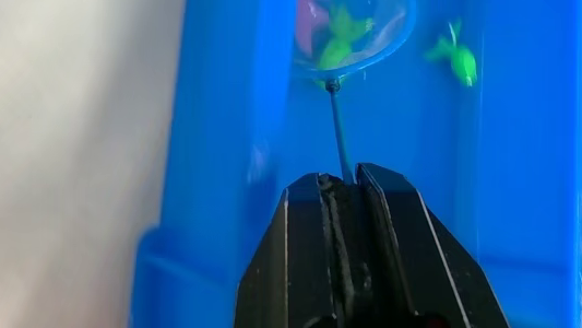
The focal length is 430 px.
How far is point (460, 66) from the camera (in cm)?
24.3
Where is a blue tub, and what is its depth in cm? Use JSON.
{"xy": [491, 153], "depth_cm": 23.9}
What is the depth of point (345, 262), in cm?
6.5
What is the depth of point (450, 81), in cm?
24.5
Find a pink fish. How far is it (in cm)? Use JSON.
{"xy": [312, 16], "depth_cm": 18.1}
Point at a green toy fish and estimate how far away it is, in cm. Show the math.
Location: (450, 50)
Endpoints: (440, 37), (476, 67)
Apparent span = sqrt((476 - 440)^2 + (67 - 37)^2) = 47 px
True span ≈ 2.7 cm
Distance from the camera = focal length * true span / apparent span = 430 * 2.7 / 47 = 24.7 cm
